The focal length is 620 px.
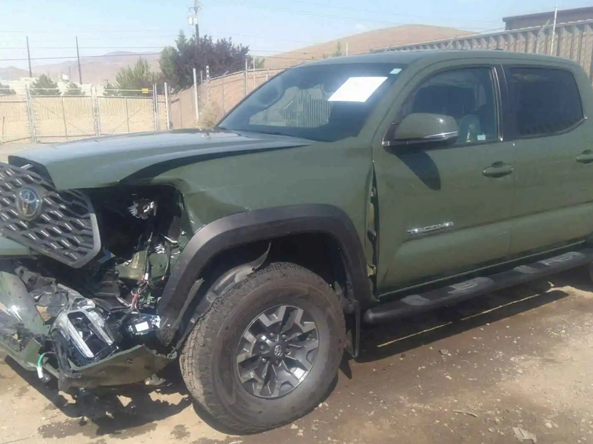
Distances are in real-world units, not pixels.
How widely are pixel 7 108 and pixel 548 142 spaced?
32.3 metres

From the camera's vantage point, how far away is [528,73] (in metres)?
4.35

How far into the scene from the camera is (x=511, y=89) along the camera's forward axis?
4167 millimetres

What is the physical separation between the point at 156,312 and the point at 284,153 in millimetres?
1019

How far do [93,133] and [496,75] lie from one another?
2711 centimetres

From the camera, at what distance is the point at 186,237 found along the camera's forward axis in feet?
9.70

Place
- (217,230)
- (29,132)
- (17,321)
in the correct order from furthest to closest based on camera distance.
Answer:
(29,132) > (17,321) > (217,230)

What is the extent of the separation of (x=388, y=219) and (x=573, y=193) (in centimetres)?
183

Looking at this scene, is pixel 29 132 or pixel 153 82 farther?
pixel 153 82

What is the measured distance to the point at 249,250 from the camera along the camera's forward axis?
3.26m

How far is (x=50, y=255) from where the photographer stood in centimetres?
304

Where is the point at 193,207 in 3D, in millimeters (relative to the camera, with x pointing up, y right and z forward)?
(65, -474, 2895)

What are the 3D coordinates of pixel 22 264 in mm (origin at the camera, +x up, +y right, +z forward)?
(-247, -1582, 3643)

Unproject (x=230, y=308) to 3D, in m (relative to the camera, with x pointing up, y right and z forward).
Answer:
(-0.43, -0.32, 3.03)

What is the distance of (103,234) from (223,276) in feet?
2.03

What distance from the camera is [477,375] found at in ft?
12.9

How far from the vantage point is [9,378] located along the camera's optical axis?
4.00m

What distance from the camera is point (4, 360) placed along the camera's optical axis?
4229 millimetres

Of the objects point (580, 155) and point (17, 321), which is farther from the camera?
point (580, 155)

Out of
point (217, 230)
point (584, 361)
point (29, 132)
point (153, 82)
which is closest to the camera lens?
point (217, 230)

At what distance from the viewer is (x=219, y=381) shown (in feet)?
10.0

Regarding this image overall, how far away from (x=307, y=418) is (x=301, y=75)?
2.37 meters
